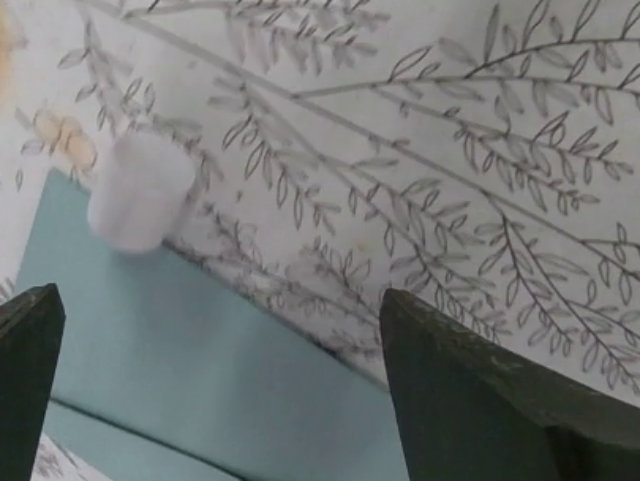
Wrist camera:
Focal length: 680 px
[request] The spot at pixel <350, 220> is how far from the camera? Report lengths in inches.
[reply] about 5.9 inches
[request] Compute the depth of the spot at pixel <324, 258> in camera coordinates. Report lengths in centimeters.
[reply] about 15.8 centimeters
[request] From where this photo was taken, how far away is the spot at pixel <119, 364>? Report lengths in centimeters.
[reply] about 19.8 centimeters
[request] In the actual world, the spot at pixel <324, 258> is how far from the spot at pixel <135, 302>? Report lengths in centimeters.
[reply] about 5.9 centimeters
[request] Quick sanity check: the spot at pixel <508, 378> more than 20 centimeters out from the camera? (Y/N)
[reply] N
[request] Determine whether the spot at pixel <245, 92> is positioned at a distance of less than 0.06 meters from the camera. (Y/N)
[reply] N
